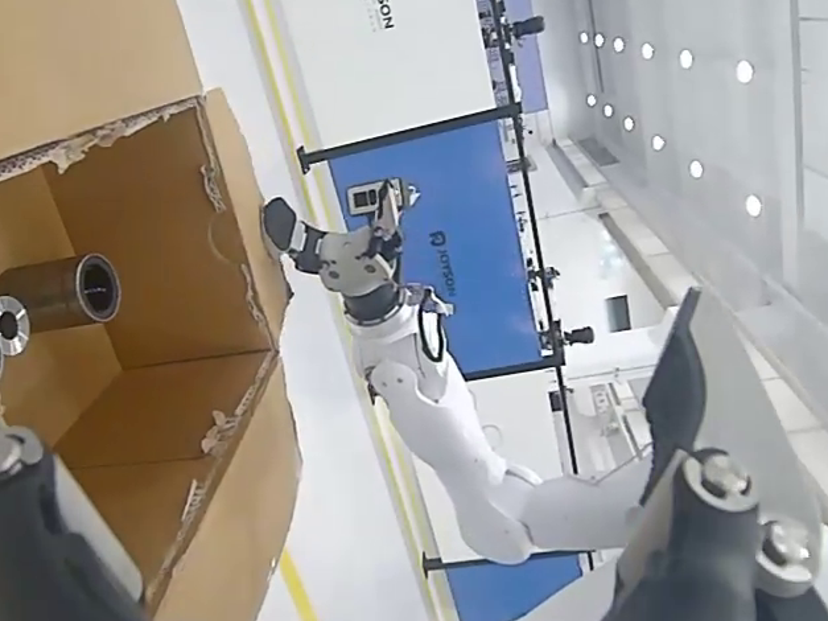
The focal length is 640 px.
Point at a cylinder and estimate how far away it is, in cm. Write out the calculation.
Pixel: (62, 292)
Edges: (52, 260), (65, 326)
Size in pixels = √((65 − 52)² + (326 − 260)²) = 67 px
Physical size ≈ 4.8 cm
Distance from the camera = focal length × physical size ÷ size in pixels = 640 × 4.8 ÷ 67 = 45.9 cm
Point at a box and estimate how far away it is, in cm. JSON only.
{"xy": [9, 41], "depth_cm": 26.8}
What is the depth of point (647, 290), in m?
6.990
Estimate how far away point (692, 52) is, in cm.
666.6
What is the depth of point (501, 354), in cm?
365.6
